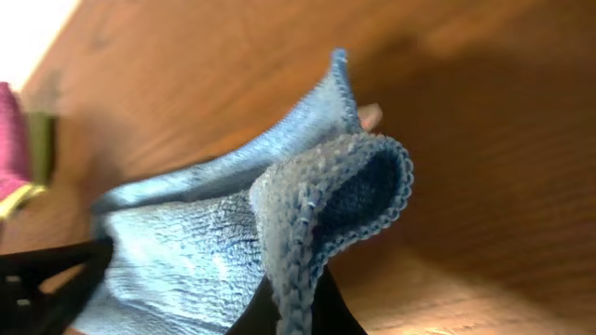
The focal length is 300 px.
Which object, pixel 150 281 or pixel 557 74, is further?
pixel 150 281

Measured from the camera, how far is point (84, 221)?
0.31 meters

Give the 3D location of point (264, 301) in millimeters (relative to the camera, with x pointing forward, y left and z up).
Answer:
(64, 6, -29)

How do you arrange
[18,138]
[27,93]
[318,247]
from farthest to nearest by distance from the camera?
[27,93]
[18,138]
[318,247]

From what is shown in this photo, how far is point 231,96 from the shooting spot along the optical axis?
203mm

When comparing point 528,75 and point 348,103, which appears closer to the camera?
point 528,75

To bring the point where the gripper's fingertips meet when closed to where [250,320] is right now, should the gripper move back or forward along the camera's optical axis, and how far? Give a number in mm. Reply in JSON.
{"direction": "back", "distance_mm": 38}

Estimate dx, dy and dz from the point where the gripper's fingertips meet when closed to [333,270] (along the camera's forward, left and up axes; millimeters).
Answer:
(52, -19, -16)

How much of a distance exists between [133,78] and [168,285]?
193mm

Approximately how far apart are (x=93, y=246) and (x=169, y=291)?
9.0 cm

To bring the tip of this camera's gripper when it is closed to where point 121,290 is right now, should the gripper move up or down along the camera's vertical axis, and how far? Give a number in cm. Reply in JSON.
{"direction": "down", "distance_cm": 6.2}

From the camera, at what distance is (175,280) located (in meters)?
0.20

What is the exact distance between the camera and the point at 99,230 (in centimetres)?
26.3

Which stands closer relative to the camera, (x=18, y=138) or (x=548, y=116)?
(x=548, y=116)

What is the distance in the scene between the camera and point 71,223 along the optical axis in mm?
322

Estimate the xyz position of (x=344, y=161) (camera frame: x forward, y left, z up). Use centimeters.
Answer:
(9.9, -1.6, 0.2)

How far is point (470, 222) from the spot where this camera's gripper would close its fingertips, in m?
0.07

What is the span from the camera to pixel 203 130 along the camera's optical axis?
214mm

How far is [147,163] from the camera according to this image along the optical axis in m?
0.25

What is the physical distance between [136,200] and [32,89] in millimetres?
377

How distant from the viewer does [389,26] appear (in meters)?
0.14

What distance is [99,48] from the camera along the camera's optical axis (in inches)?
13.27

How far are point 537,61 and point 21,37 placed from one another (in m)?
0.64

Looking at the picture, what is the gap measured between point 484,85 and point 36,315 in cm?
29.1

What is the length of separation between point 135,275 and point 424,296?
20.2cm

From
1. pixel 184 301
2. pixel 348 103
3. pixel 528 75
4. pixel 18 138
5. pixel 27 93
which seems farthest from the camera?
pixel 27 93

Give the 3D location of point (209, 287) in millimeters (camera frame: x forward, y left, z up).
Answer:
(180, 52, -72)
